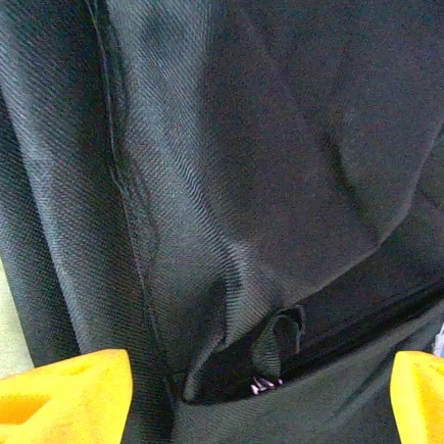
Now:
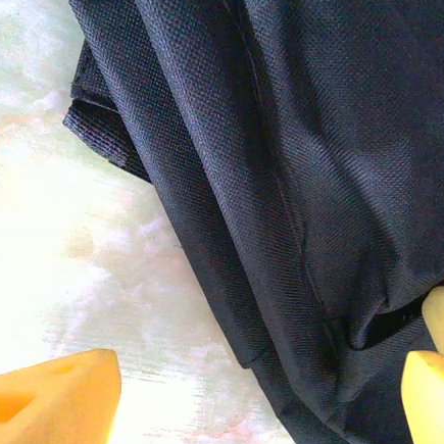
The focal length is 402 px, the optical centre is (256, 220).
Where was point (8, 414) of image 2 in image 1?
on the gripper
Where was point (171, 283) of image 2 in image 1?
out of view
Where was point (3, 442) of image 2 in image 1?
on the gripper
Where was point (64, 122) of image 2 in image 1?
out of view
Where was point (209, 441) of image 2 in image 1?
out of view
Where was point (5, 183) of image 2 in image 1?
out of view
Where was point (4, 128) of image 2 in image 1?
out of view
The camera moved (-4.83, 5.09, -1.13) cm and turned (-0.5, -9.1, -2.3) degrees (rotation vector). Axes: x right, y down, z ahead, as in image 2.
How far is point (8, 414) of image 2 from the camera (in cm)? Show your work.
In image 1: it moves with the camera, so can't triangulate
Depth ~ 7.2 cm
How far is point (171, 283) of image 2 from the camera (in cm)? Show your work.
In image 1: out of view, so can't triangulate
Depth ~ 18.4 cm
